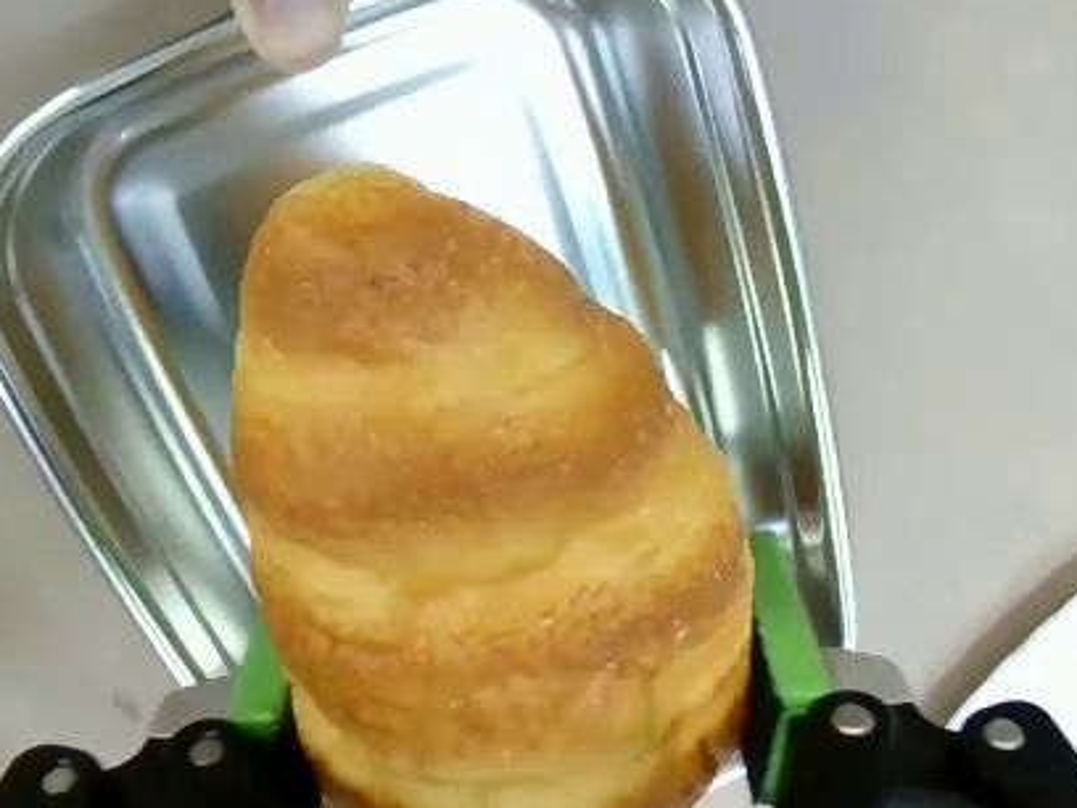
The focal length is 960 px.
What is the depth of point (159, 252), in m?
0.18
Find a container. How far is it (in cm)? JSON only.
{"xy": [724, 196], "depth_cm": 15.7}
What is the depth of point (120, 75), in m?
0.12
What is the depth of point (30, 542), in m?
0.20
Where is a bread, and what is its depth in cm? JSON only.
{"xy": [487, 539], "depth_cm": 9.1}
